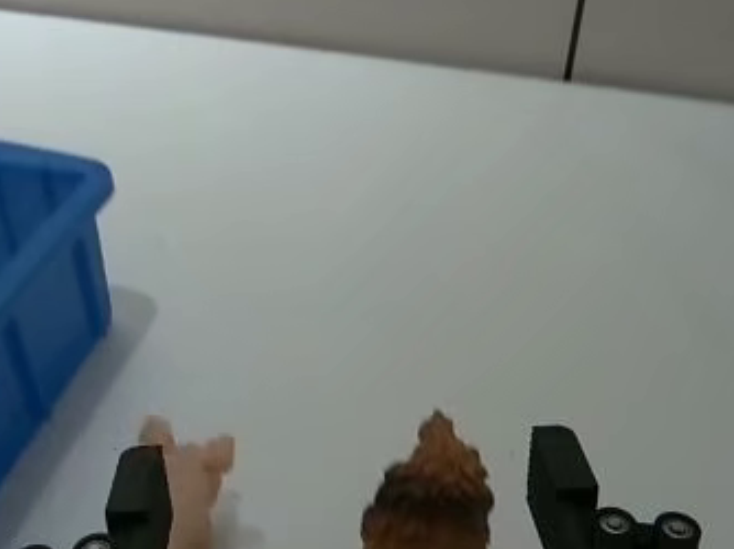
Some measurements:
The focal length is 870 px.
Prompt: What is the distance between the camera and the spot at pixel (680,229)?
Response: About 16.6 inches from the camera.

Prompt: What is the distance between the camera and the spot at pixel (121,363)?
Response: About 13.6 inches from the camera.

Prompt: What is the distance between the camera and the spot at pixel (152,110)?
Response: About 19.6 inches from the camera.

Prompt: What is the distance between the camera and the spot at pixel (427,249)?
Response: About 16.0 inches from the camera.

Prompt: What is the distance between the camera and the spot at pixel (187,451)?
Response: About 10.3 inches from the camera.

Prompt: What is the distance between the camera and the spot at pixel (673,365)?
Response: About 13.9 inches from the camera.

